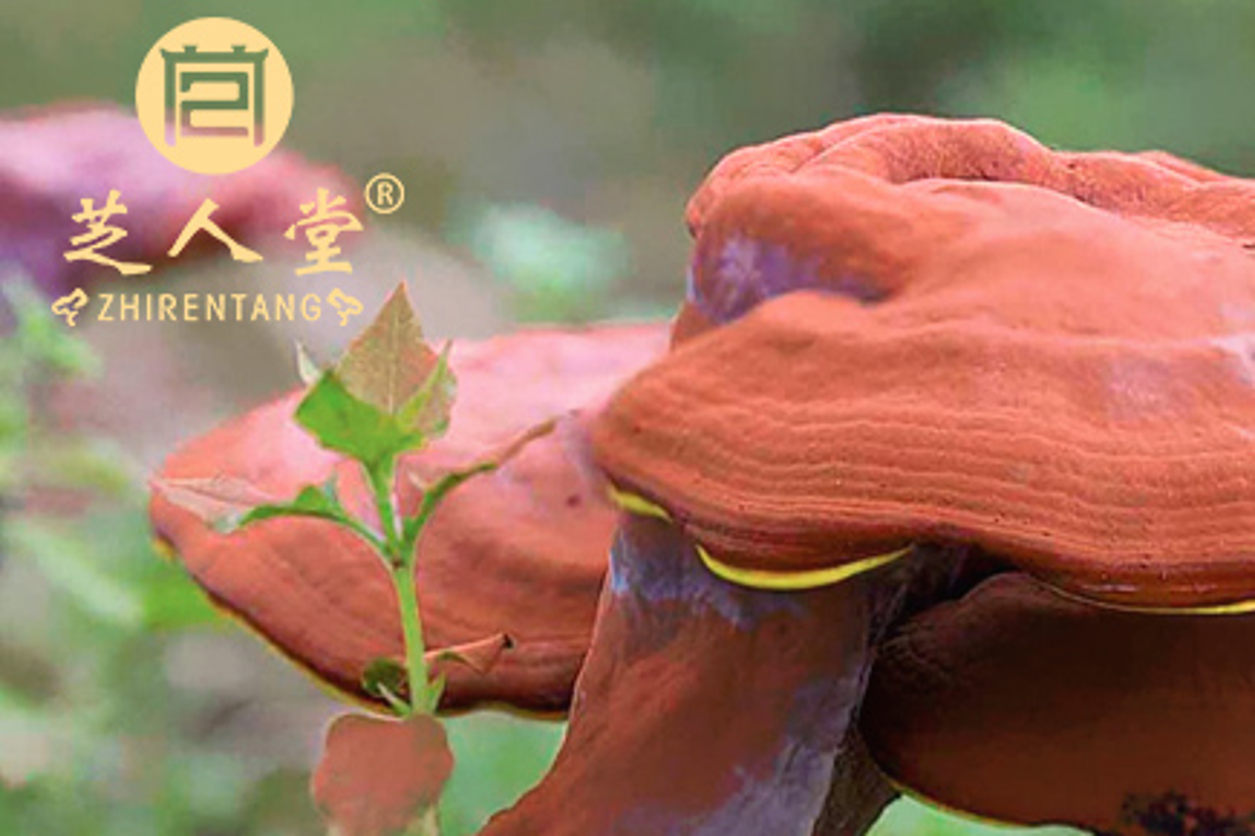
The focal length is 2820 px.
need width of the green leaf @ <382, 390>
I need it in inches. Digits only. Answer: 0.7
In this picture, how far from the camera is the green leaf @ <382, 390> (inches)? Digits only. Answer: 13.2
the depth at the large red mushroom cap @ <1132, 379> (inches)? Digits only. Answer: 12.4
